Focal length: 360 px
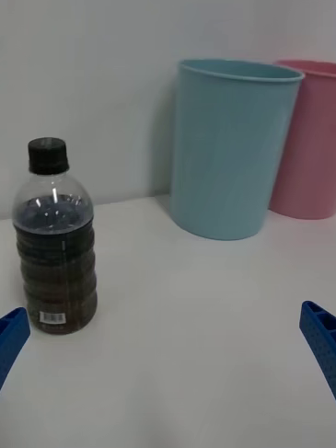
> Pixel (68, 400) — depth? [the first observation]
Close to 0.287 metres.
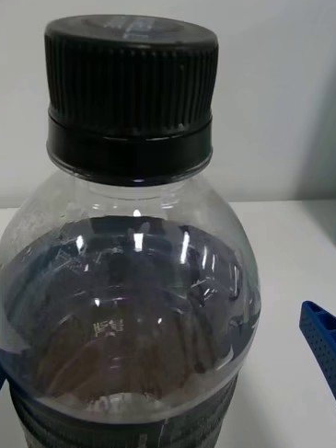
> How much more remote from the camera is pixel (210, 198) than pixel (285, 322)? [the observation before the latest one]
Roughly 0.112 metres farther from the camera.
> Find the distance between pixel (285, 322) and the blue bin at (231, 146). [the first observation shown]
Around 0.211 metres, point to point.
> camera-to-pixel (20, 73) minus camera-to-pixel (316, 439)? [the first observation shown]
Close to 0.183 metres.
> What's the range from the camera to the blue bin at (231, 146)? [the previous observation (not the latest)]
About 0.440 metres from the camera.
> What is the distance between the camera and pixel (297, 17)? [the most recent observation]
Around 0.267 metres.
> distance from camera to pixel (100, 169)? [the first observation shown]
Close to 0.557 metres.
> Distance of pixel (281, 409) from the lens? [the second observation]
About 0.195 metres.
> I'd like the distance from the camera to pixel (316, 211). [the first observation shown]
The depth is 0.575 metres.
